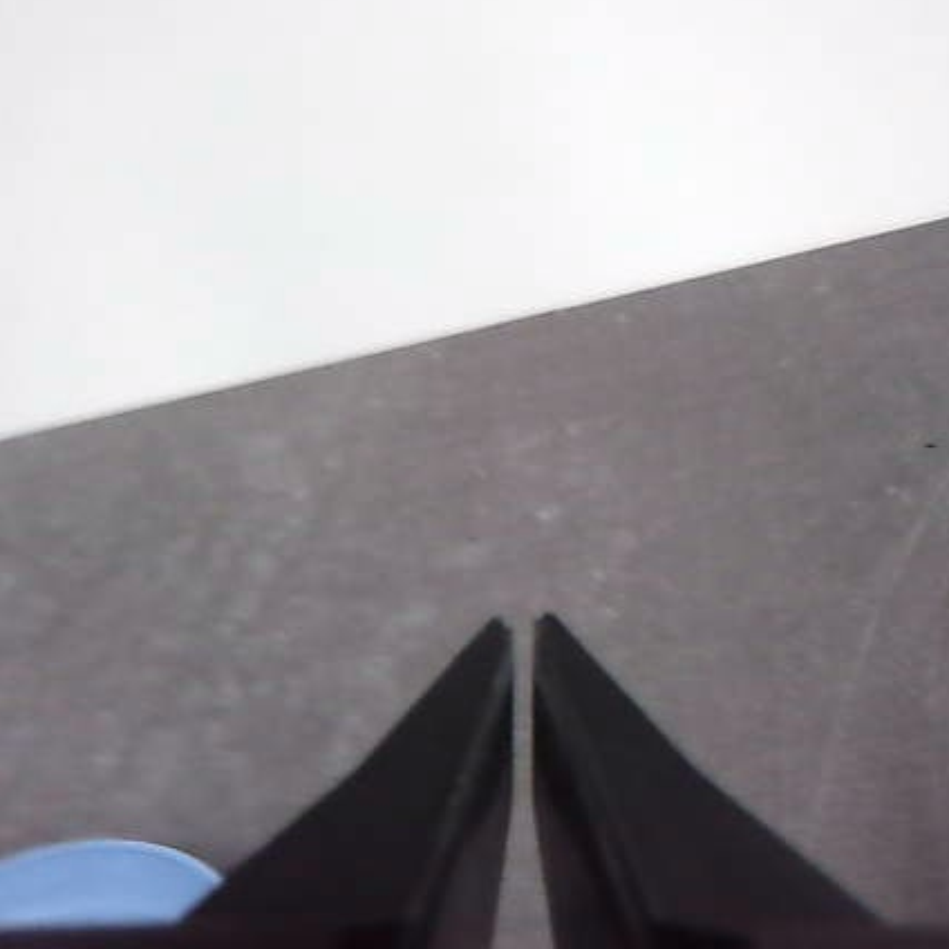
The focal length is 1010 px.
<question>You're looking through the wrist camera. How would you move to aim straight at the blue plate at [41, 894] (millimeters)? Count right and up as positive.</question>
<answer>(-164, -209)</answer>
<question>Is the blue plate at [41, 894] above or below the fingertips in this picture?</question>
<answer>below</answer>
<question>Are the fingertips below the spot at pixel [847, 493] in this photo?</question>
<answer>yes</answer>
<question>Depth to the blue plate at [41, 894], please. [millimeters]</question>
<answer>348</answer>
